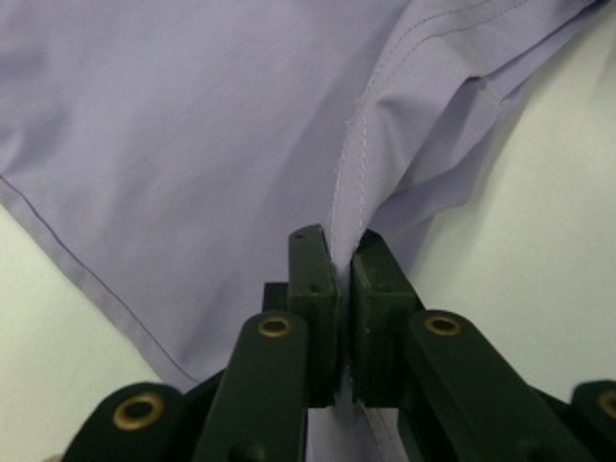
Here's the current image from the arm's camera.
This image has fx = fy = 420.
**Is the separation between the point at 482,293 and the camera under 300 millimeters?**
Yes

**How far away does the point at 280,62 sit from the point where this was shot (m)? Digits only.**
0.160

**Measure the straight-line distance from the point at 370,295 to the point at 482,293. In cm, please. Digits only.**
6.8

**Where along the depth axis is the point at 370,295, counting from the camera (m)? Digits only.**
0.075

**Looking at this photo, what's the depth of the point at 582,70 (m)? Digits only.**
0.148

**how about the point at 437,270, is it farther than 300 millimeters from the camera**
No

